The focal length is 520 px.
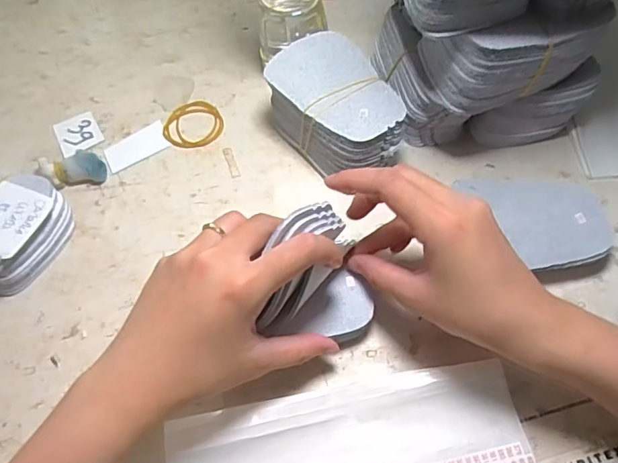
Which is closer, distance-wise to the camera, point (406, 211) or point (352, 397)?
point (406, 211)

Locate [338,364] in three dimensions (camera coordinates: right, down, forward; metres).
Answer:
(0.019, 0.084, 0.329)

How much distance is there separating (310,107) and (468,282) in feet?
0.547

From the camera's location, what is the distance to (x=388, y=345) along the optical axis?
1.095ft

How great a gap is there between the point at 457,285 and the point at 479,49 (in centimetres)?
14.5

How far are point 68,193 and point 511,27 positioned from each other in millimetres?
329

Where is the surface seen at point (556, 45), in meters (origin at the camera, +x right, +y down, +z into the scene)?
(0.153, -0.115, 0.320)

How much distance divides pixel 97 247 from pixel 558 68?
0.341 meters

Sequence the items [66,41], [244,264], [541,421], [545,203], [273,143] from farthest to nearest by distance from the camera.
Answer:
[66,41]
[273,143]
[545,203]
[541,421]
[244,264]

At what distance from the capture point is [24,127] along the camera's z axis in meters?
0.427

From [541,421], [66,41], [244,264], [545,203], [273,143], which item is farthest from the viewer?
[66,41]

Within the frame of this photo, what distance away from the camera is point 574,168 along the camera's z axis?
1.298 feet

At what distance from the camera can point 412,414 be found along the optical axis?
306 millimetres

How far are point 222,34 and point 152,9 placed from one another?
0.252ft

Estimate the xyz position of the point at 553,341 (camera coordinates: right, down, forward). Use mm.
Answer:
(123, 56, 261)

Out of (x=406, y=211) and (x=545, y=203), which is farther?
(x=545, y=203)

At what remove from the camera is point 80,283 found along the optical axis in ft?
1.182

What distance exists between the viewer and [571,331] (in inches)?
10.46

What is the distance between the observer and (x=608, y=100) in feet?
1.366

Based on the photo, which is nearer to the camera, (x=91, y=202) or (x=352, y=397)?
(x=352, y=397)

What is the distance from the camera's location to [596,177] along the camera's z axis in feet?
1.280

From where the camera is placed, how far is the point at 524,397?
12.40 inches

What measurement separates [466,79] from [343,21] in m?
0.195
